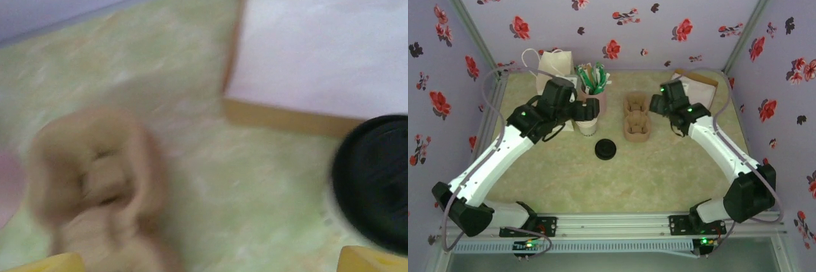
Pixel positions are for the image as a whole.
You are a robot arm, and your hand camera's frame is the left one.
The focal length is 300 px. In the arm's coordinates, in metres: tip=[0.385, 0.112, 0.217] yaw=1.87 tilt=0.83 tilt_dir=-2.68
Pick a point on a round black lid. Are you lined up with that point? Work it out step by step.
Round black lid: pixel (393, 185)
Where the gripper would land if lowered vertically: (248, 266)
Offset right in the picture ≈ 0.092 m
Offset up in the picture ≈ 0.041 m
Picture right, in the arm's axes = (cos(yaw), sin(yaw)) = (cos(1.87), sin(1.87)) = (-0.295, 0.956)
Picture up, in the arm's axes = (-sin(yaw), cos(yaw)) = (-0.956, -0.295)
Move = offset right × picture right + offset up × picture up = 0.092 × (-0.295, 0.956) + 0.041 × (-0.956, -0.295) = (-0.066, 0.076) m
Target = tip + move = (0.385, 0.112) + (-0.066, 0.076) = (0.319, 0.188) m
Length of the move = √((-0.066)² + 0.076²) = 0.101 m
Lined up (within 0.02 m)? 0.101 ≥ 0.02, so no
